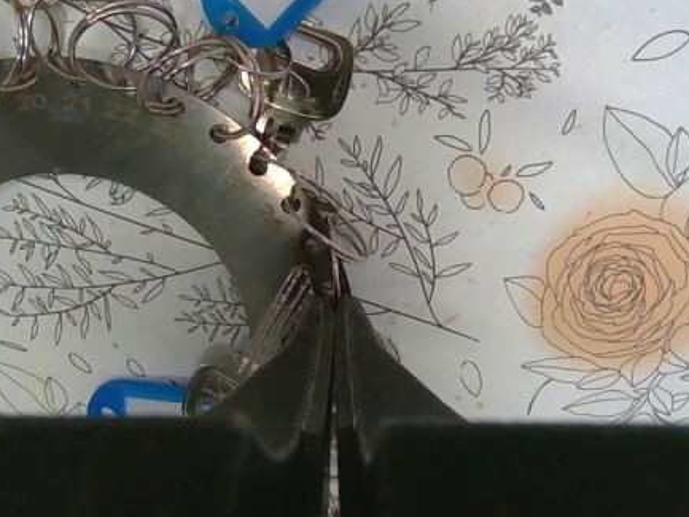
Comparing the spot at pixel (161, 312) and the spot at pixel (490, 2), the more distant object is the spot at pixel (161, 312).
The camera sees the spot at pixel (271, 34) at a depth of 5 inches.
Of the spot at pixel (137, 438) and the spot at pixel (193, 150), nearest the camera position is the spot at pixel (137, 438).
The estimated depth of the spot at pixel (665, 287) from the camera is 6 inches.
